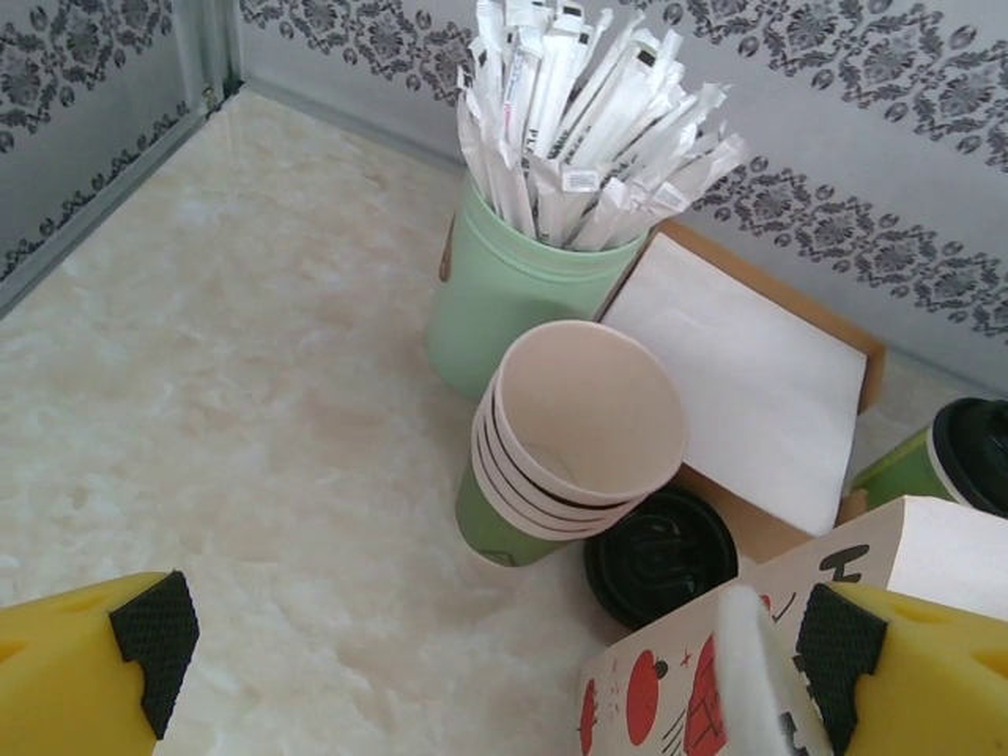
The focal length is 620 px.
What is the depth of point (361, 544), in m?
0.368
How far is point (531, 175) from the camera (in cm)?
28.0
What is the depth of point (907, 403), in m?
0.548
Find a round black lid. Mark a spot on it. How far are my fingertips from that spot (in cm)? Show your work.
Where the fingertips would meet: pixel (498, 609), depth ≈ 9.4 cm
Round black lid: pixel (670, 552), depth ≈ 38.9 cm
Ahead = object depth - fingertip depth = 38.9 - 9.4 = 29.5 cm
Right of the fingertips ≈ 11.0 cm
Down from the fingertips ≈ 7.2 cm
Total distance = √(ahead² + right² + down²) = √(29.5² + 11.0² + 7.2²) = 32.3 cm
